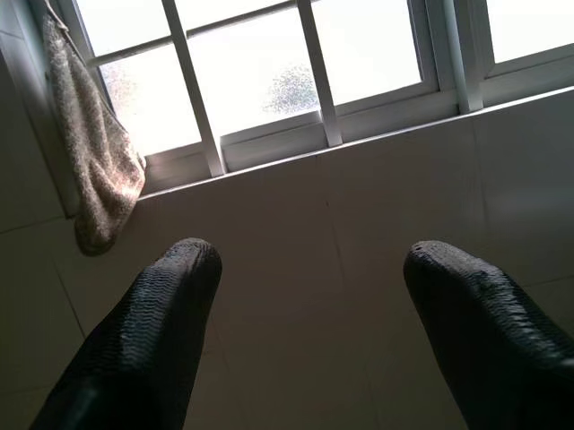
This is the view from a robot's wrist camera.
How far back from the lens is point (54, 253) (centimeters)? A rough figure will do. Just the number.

49

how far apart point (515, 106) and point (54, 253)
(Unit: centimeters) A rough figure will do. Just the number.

60

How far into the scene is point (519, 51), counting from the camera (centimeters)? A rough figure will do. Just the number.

50

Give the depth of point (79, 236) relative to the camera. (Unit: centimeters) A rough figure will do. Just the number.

44

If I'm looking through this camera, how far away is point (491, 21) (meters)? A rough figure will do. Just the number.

0.49

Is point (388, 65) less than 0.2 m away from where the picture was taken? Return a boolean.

False

